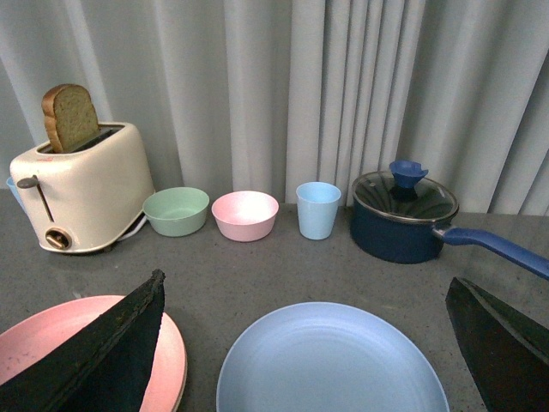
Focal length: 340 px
- sideways move to the light blue plate at <317, 356>: right by 4 cm
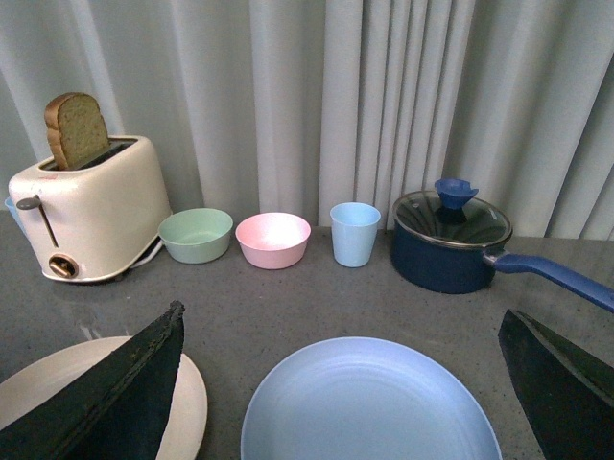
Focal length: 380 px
- sideways move to the light blue plate at <357, 398>: right by 4 cm
